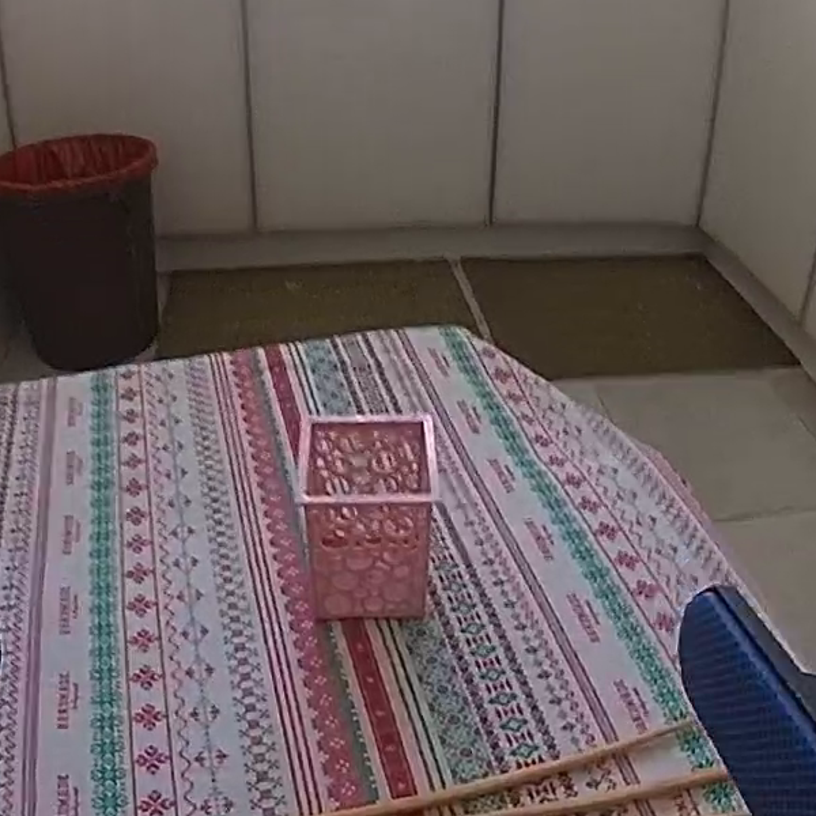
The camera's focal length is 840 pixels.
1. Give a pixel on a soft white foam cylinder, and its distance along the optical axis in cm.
not in the image
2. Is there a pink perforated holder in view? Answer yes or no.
yes
